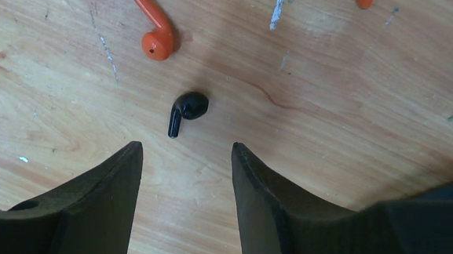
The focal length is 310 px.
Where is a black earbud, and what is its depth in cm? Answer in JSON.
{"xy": [190, 105], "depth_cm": 16.1}
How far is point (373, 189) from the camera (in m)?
0.182
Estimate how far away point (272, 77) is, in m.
0.157
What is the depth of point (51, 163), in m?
0.202
